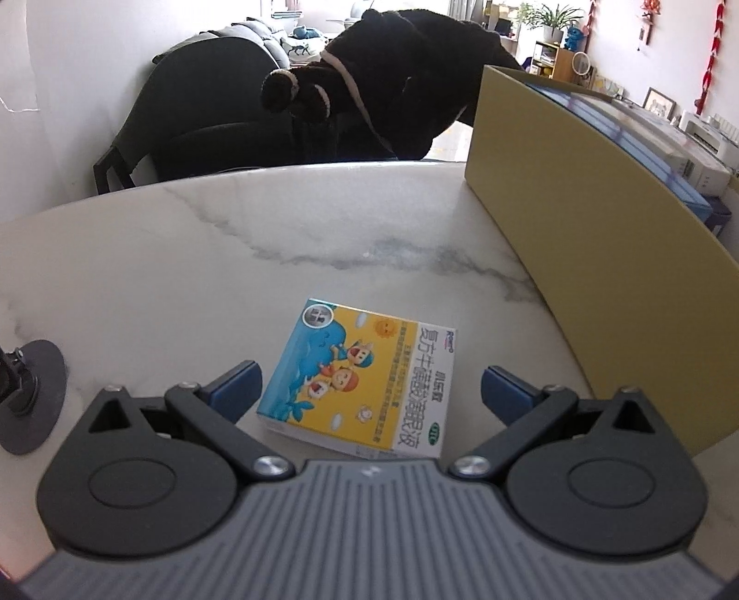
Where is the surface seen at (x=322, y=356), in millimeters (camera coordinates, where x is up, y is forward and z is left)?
(-32, 153, 22)

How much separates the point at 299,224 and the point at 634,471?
0.810ft

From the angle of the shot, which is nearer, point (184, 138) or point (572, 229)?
point (572, 229)

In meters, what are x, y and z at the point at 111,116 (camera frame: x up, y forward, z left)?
(0.436, 0.612, 0.668)

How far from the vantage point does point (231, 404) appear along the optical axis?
10.7 cm

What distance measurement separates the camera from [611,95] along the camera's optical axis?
2.050 metres

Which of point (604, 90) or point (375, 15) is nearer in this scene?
point (375, 15)

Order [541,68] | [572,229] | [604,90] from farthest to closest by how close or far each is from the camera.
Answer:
[541,68] > [604,90] > [572,229]

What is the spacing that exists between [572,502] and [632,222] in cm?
13.6

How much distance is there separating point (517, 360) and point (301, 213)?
18.9 cm

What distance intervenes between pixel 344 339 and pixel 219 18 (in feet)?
7.038

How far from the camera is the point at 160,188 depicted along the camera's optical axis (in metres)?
0.285

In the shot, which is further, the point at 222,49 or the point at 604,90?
the point at 604,90

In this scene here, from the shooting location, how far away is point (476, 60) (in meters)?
0.703

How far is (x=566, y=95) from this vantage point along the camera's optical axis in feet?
0.765

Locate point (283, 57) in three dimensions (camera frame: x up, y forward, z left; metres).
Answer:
(1.563, 1.932, 0.605)

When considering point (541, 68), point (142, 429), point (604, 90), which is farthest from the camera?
point (541, 68)

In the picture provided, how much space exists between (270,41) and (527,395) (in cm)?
251.3

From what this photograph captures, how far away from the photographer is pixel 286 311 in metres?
0.197

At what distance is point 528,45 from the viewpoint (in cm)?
275.0

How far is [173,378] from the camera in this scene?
0.160 meters

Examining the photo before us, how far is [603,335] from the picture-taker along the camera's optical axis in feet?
0.502

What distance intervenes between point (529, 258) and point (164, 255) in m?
0.265
